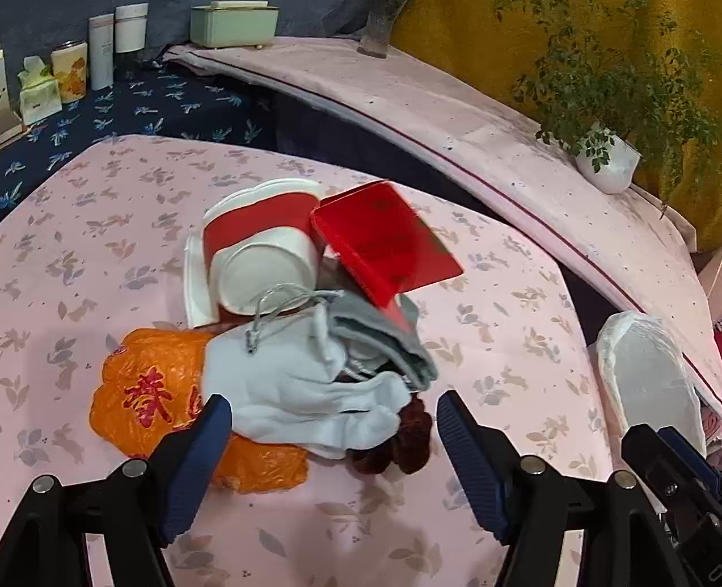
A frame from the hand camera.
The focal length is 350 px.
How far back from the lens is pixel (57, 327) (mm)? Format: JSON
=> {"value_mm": 185}
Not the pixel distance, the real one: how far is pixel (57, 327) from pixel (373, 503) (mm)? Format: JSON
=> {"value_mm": 253}
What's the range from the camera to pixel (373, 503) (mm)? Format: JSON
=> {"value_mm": 177}
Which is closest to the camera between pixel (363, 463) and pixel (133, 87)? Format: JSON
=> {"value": "pixel (363, 463)"}
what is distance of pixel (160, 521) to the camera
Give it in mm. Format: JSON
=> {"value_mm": 54}
